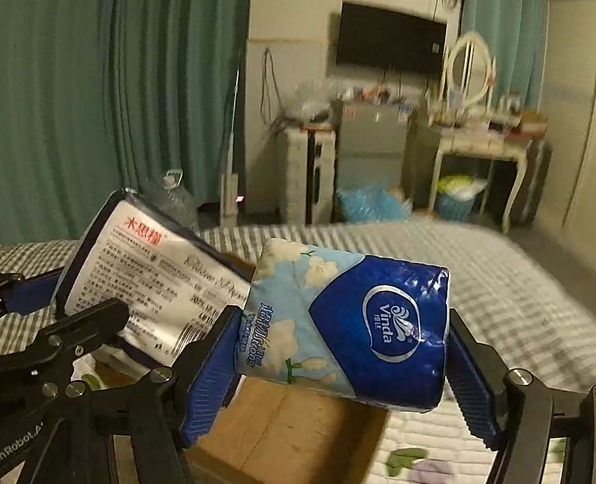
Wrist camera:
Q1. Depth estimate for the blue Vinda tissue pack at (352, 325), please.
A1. ~9 cm

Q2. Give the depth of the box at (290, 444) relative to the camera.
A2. ~28 cm

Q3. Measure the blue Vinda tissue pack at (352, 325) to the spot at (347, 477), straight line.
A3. ~24 cm

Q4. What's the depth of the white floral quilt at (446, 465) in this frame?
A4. ~24 cm

